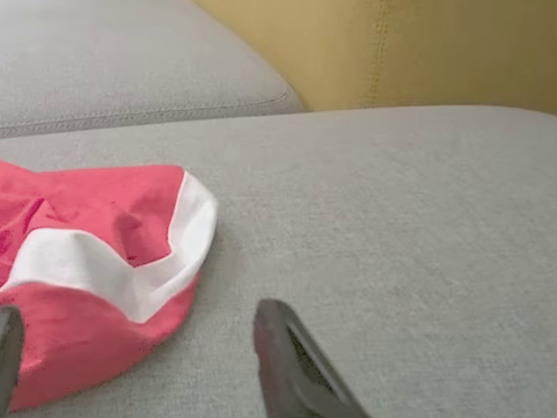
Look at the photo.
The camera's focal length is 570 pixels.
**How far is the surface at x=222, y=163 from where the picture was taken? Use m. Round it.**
0.39 m.

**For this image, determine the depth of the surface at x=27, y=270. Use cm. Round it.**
20 cm.

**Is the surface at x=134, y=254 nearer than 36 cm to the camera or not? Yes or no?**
Yes.

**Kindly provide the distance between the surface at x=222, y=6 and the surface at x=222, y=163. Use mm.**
933 mm.

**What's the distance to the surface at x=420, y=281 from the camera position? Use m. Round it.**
0.29 m.

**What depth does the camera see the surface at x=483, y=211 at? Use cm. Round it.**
35 cm.

